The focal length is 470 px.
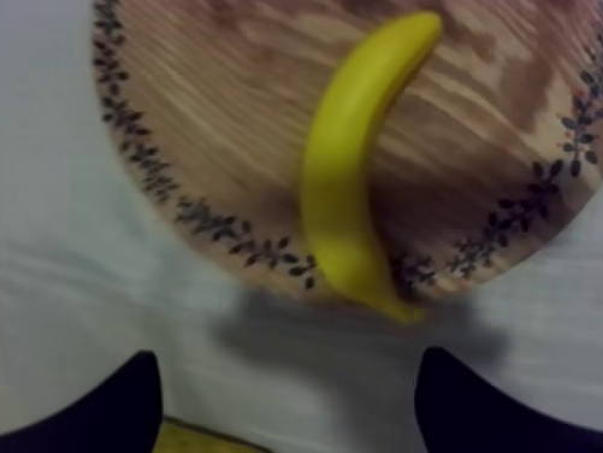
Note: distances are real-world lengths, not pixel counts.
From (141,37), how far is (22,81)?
0.463 feet

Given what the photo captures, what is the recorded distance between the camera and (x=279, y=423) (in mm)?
347

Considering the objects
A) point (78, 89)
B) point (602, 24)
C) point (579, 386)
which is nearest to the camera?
point (602, 24)

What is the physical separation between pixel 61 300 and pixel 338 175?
29.8 centimetres

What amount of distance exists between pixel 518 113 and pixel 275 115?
0.451 ft

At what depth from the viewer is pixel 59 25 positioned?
11.88 inches

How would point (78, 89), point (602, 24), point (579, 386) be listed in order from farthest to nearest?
point (78, 89) → point (579, 386) → point (602, 24)

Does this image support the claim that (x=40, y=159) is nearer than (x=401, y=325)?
No

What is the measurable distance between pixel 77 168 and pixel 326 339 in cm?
23.0

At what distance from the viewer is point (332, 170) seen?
0.237 meters

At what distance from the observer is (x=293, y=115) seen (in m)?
0.261

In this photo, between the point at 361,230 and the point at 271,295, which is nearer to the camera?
the point at 361,230

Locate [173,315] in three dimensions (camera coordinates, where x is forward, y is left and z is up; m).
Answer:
(0.347, 0.098, -0.069)

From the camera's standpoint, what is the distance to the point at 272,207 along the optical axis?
28.2 centimetres

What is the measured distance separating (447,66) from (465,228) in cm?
8.9

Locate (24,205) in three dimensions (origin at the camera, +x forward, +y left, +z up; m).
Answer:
(0.367, 0.250, 0.020)

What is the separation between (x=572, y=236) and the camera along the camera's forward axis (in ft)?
0.772

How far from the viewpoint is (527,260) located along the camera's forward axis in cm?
24.9

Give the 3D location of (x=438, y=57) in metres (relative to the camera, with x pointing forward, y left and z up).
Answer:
(0.230, -0.074, 0.090)

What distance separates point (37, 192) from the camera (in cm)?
35.9

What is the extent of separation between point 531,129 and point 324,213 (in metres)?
0.123

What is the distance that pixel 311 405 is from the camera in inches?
13.11

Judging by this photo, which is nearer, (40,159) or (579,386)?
(579,386)
